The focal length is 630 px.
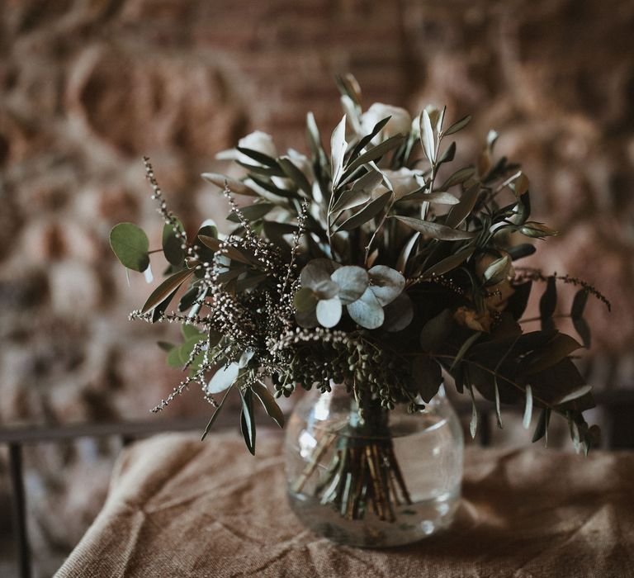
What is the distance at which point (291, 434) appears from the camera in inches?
30.6

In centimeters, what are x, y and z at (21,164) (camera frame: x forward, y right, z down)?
(144, -67, -28)

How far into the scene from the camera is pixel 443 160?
26.0 inches

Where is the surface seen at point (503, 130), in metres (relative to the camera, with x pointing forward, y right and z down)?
(1.46, 0.43, -0.37)

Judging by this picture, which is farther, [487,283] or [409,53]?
[409,53]

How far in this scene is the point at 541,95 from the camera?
1435mm

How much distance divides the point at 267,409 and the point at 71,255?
1005 millimetres

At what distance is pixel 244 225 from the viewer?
599 millimetres

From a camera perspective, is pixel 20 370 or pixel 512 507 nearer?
pixel 512 507

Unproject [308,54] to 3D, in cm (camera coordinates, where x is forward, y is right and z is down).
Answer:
(141, -2, -52)

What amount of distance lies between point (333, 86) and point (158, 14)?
0.42 meters

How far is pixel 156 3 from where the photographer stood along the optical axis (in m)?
1.40

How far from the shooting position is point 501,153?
4.80 feet

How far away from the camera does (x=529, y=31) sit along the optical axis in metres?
1.41

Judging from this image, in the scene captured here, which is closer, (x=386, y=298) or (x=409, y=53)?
(x=386, y=298)

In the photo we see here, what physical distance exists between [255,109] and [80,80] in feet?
1.29

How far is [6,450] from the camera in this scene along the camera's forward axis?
1.51 metres

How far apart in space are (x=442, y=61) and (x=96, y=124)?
798 mm

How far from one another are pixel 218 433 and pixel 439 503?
894mm

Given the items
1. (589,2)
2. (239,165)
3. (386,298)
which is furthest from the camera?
(589,2)

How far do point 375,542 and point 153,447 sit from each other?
1.45 ft

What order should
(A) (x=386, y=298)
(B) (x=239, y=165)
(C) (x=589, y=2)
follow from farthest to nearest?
(C) (x=589, y=2)
(B) (x=239, y=165)
(A) (x=386, y=298)

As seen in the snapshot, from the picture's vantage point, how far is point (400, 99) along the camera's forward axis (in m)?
1.43
